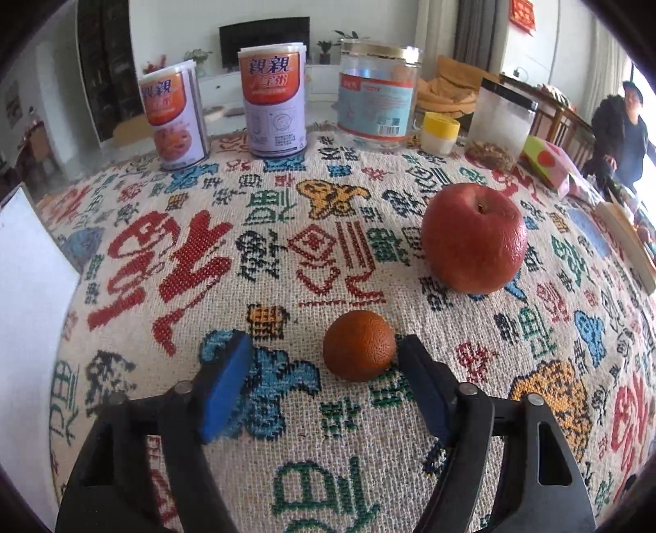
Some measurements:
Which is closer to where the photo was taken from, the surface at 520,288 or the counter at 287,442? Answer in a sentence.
Between the surface at 520,288 and the counter at 287,442, the one closer to the camera is the counter at 287,442.
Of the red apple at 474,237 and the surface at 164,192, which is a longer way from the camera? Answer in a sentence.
Comparing the red apple at 474,237 with the surface at 164,192, the object at greater depth is the surface at 164,192.
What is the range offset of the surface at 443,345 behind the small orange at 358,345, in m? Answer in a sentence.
The surface at 443,345 is more remote from the camera than the small orange at 358,345 by 0.024 meters.
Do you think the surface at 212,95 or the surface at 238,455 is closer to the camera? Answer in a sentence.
Comparing the surface at 212,95 with the surface at 238,455, the nearer to the camera is the surface at 238,455.
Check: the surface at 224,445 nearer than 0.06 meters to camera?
No
